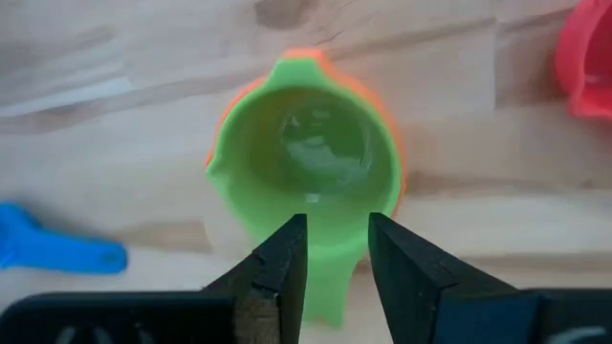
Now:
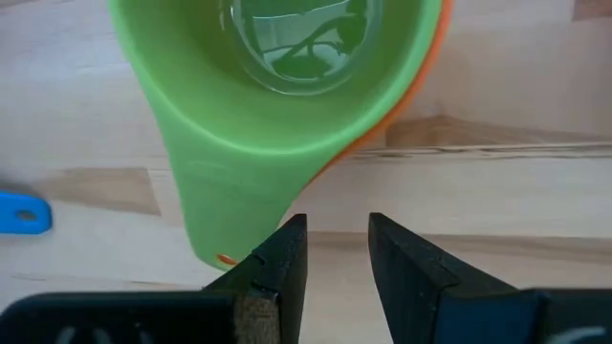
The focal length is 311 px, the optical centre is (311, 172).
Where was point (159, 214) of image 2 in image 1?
[212, 253]
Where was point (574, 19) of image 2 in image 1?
[496, 108]
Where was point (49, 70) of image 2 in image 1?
[132, 154]
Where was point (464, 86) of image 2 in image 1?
[430, 153]
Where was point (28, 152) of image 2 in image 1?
[113, 211]
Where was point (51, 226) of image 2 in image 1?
[126, 267]
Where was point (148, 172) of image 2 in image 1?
[204, 222]
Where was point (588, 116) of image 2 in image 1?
[520, 169]
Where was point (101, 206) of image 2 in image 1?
[167, 249]
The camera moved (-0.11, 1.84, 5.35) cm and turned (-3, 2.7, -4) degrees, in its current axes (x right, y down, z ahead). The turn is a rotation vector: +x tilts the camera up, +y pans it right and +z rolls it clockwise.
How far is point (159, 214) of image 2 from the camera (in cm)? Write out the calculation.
Same point in image 1: (212, 253)
Lens distortion: small
Without the rotation = (212, 253) rotated by (3, -2.7, 4) degrees = (192, 229)
Shift in x = 192 − 159 = 33 px
Pixels from centre = 192 − 311 = -119 px
Depth = (focal length × move right − pixels from centre × move ahead) / shift = (311 × (-0.11) − (-119) × 5.35) / 33 = (-34.21 − (-636.65)) / 33 = 602.44 / 33 = 18.3 cm
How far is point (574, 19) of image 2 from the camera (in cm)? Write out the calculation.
Same point in image 1: (496, 108)
Lens distortion: small
Without the rotation = (496, 108) rotated by (3, -2.7, 4) degrees = (483, 105)
Shift in x = 483 − 574 = -91 px
Pixels from centre = 483 − 311 = 172 px
Depth = (focal length × move right − pixels from centre × move ahead) / shift = (311 × (-0.11) − 172 × 5.35) / (-91) = (-34.21 − 920.2) / (-91) = -954.41 / (-91) = 10.5 cm
